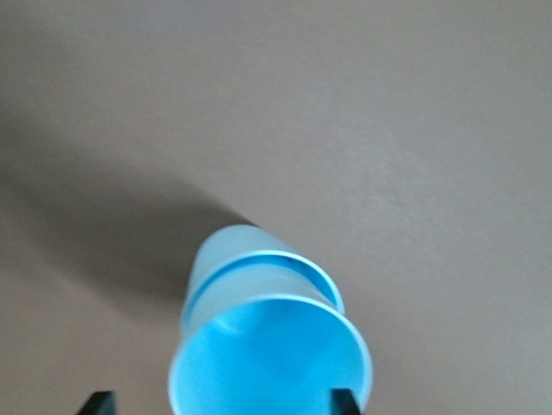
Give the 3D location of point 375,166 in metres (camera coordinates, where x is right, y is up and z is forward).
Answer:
(0.061, 0.025, 0.286)

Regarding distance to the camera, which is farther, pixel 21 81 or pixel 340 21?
pixel 340 21

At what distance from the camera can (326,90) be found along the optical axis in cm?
27.0

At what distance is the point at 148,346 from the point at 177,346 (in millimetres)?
19

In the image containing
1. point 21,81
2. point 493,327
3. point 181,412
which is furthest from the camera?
point 493,327

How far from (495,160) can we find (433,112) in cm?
5.6

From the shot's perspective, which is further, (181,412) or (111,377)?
(111,377)

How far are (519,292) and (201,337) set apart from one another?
9.23 inches

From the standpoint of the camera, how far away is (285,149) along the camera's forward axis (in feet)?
0.894

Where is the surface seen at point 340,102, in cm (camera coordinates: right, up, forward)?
(3.7, 6.2, 27.3)

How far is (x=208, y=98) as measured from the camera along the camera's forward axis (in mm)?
258

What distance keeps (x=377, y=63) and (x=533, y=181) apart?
0.451 feet

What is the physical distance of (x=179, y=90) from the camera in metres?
0.254

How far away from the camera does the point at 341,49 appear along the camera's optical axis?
0.267m

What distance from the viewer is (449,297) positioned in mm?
319

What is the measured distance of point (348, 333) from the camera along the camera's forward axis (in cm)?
20.9

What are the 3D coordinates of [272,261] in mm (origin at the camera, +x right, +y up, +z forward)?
(-2, -29, 245)

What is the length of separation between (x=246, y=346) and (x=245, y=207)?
0.082 metres

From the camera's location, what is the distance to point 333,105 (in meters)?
0.273

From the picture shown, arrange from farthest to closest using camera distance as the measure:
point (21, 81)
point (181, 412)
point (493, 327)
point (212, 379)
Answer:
point (493, 327)
point (21, 81)
point (212, 379)
point (181, 412)

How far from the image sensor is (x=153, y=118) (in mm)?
254

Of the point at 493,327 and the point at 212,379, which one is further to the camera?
the point at 493,327

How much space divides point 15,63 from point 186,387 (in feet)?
0.617
